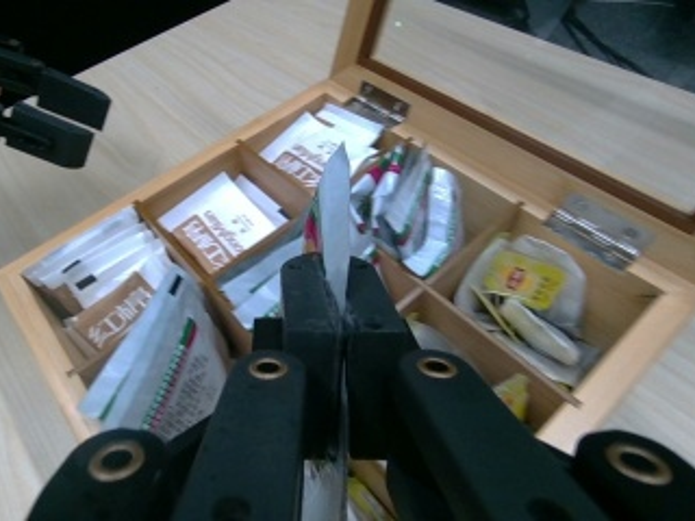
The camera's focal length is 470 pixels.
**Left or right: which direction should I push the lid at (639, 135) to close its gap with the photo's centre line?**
Left.

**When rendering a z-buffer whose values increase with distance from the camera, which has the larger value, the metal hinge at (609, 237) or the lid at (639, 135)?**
The lid.

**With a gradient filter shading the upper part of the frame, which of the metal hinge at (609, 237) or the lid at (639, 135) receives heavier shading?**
The lid.

